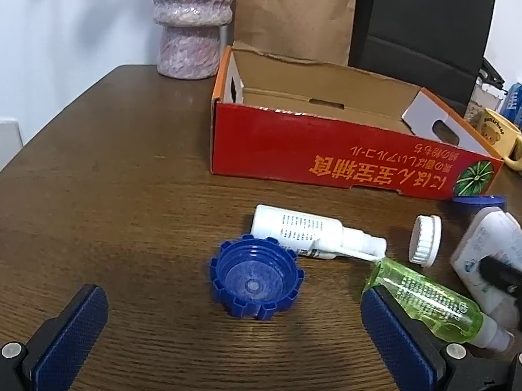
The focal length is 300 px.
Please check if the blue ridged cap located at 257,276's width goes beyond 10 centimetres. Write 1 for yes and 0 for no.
0
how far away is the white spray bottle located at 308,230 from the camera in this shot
Roughly 18.7 centimetres.
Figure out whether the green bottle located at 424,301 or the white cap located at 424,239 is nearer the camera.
The green bottle, by the look of it.
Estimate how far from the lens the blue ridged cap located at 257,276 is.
Roughly 17.4 centimetres.
